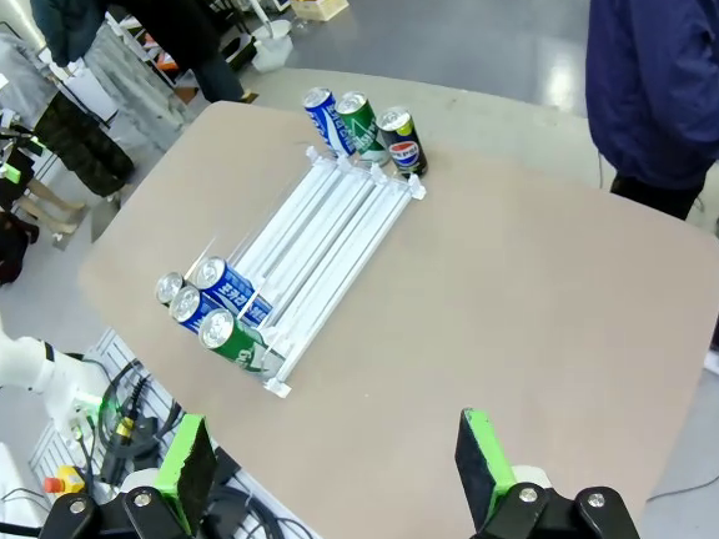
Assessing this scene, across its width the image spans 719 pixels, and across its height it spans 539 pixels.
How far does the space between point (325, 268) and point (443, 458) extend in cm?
32.9

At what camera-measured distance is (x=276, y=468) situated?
22.04 inches

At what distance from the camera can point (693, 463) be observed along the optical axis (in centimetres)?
102.7

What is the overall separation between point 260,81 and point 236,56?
0.285 metres

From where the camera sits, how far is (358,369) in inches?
23.27

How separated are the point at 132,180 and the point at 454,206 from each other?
2.761m

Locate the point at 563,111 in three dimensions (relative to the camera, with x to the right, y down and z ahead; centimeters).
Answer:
(90.3, -69.9, 179.0)

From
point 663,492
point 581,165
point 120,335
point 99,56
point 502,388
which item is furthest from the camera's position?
point 99,56

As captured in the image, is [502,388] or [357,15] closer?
[502,388]

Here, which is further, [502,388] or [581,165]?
[581,165]

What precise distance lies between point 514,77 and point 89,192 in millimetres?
3008

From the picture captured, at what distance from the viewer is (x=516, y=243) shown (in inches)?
23.54

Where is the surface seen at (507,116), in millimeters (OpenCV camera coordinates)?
(662, -683, 1881)

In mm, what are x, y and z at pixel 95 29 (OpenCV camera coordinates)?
(-1281, -1190, 1741)

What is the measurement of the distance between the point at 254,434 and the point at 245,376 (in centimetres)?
9.3

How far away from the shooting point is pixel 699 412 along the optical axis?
109.4 centimetres

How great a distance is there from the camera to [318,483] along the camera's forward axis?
53.0 centimetres

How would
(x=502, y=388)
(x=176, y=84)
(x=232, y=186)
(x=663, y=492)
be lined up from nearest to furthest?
(x=502, y=388) < (x=232, y=186) < (x=663, y=492) < (x=176, y=84)

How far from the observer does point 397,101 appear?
217.8 centimetres

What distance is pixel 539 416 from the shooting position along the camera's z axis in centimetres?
47.9

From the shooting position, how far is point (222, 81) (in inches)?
93.41

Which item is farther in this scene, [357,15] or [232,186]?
[357,15]

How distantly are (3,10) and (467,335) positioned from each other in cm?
470.0
